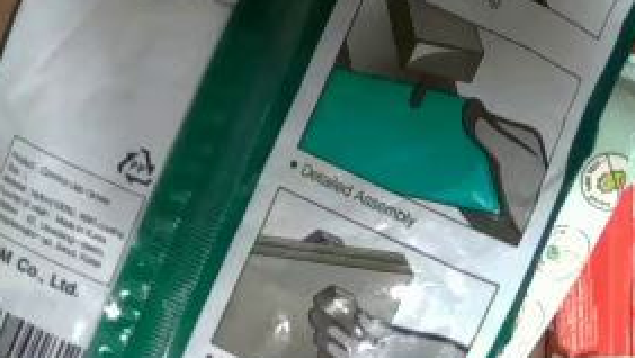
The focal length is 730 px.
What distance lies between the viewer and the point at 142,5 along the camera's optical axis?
0.154 meters

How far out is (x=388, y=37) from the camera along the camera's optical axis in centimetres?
14.6

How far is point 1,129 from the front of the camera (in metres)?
0.167

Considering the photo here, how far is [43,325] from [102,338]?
0.044 feet

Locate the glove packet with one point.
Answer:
(341, 77)

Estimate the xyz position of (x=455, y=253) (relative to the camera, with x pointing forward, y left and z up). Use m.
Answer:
(0.150, -0.028, -0.015)

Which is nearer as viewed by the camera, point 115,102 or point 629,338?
point 115,102

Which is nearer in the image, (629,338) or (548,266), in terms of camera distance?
(548,266)

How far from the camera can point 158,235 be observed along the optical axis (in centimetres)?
15.6

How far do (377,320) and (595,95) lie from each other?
65 mm

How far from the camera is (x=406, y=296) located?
15.1cm

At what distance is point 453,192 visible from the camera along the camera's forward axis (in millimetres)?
148

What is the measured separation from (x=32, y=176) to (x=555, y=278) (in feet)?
0.388

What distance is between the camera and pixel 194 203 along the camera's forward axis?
0.154 meters

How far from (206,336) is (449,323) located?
0.051 m

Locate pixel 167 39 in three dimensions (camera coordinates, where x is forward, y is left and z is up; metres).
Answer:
(0.153, 0.031, 0.030)

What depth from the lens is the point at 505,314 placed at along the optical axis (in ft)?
0.502

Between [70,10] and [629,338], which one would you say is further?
[629,338]
